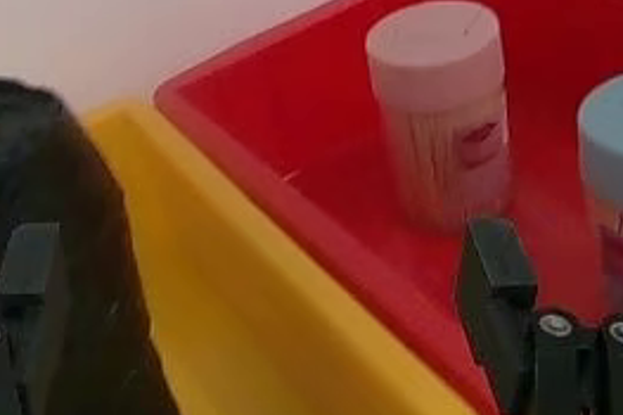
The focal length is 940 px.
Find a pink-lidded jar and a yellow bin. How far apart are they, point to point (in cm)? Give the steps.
Pink-lidded jar: pixel (434, 53), depth ≈ 35.4 cm
Yellow bin: pixel (271, 352), depth ≈ 34.2 cm
Gap in the image plane ≈ 12.7 cm
Depth gap = 35.4 - 34.2 = 1.2 cm
Distance = sqrt(gap in the image plane^2 + depth gap^2) = sqrt(12.7^2 + 1.2^2) = 12.8 cm
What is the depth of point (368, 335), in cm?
26.0
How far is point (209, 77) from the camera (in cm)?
42.4
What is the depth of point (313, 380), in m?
0.307
